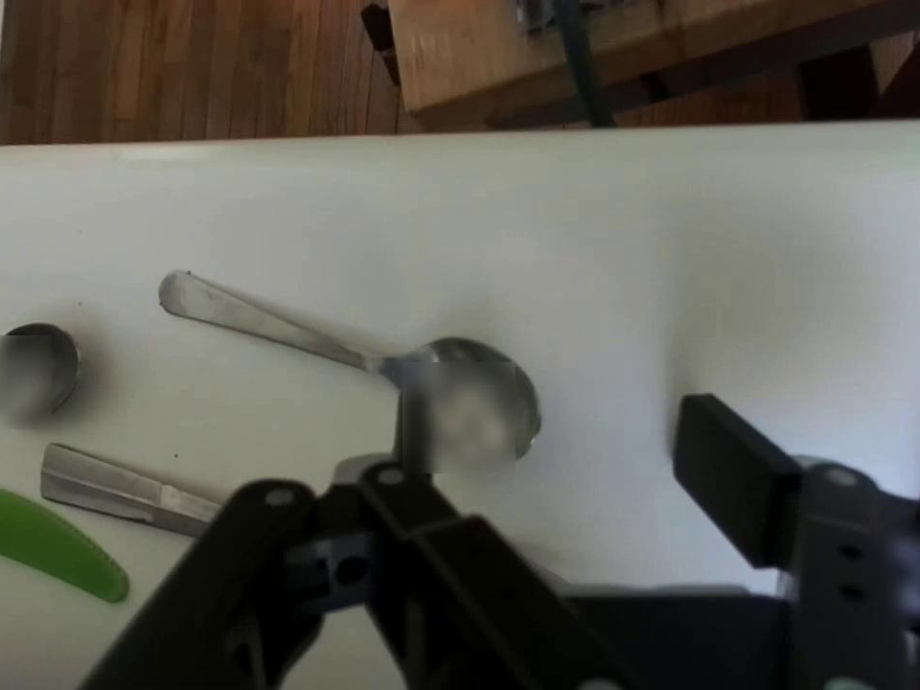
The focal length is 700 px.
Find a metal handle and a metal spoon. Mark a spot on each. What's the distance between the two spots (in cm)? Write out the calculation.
Metal handle: at (109, 490), depth ≈ 23.4 cm
Metal spoon: at (261, 321), depth ≈ 21.4 cm
Gap in the image plane ≈ 7.8 cm
Depth gap = 23.4 - 21.4 = 2.0 cm
Total distance = √(gap in the image plane² + depth gap²) = √(7.8² + 2.0²) = 8.1 cm
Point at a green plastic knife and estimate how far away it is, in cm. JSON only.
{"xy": [28, 537], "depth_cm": 24.6}
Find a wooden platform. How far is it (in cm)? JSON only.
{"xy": [462, 82], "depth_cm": 27.3}
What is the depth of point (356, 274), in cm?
20.3
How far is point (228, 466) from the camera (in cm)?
21.8
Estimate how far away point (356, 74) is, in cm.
128.7
